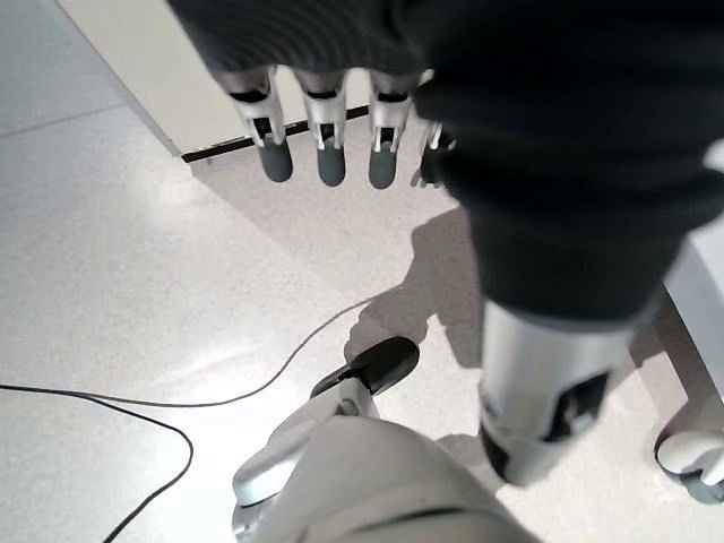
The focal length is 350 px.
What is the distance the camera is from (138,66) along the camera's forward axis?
483 mm

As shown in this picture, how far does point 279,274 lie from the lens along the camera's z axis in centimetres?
65.4

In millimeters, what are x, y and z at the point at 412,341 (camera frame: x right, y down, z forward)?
(99, 77, 627)

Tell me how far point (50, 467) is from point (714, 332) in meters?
1.053

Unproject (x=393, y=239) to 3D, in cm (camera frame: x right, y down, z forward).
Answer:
(6.9, -11.5, 66.7)

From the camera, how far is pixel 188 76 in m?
0.520

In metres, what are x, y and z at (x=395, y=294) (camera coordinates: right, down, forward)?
(0.071, -0.008, 0.647)

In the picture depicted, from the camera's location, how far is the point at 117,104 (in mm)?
718

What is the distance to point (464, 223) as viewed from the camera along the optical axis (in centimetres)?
67.2

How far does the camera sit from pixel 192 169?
690 mm

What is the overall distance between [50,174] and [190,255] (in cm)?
33.2

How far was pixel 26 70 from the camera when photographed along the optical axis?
735 millimetres

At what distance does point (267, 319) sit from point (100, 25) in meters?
0.448

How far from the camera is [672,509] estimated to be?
0.566m

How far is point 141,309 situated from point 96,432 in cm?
21.7

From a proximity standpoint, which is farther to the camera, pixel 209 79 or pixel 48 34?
pixel 48 34

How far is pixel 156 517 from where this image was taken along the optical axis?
562 mm

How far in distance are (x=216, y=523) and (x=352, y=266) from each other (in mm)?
478

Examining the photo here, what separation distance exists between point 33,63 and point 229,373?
0.787m
